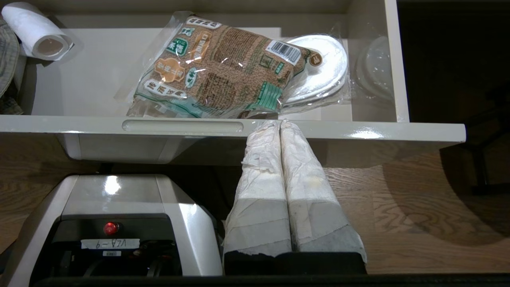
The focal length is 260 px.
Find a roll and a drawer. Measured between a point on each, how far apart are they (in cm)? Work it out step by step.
Roll: at (46, 44), depth ≈ 45.4 cm
Drawer: at (361, 134), depth ≈ 24.3 cm
Offset across the image ≈ 50.4 cm
Depth offset = 45.4 − 24.3 = 21.1 cm
Total distance = √(offset across the image² + depth offset²) = √(50.4² + 21.1²) = 54.6 cm
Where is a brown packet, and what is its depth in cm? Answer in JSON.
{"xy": [220, 74], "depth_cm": 39.7}
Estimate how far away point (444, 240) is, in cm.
77.7
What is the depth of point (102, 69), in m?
0.470
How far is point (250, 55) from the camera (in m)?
0.379
